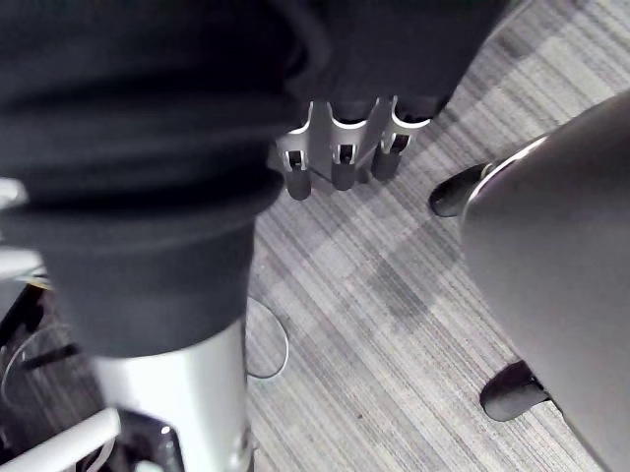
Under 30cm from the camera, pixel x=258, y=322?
No.
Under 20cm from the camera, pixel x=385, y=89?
Yes.
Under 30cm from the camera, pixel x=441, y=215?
No.
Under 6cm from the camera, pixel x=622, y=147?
No.
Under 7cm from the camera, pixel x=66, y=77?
Yes.
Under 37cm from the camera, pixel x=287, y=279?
No.
